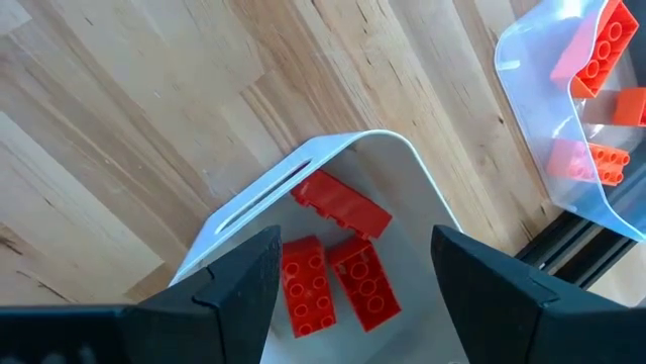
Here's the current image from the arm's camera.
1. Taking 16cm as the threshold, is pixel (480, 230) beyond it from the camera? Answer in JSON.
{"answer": true}
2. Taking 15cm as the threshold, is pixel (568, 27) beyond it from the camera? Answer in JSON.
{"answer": true}
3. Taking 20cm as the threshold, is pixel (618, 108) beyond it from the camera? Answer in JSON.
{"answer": true}
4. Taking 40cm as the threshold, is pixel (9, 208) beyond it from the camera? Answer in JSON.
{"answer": false}
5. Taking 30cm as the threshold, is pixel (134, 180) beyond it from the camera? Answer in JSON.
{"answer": false}
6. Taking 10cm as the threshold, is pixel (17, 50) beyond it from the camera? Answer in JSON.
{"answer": true}
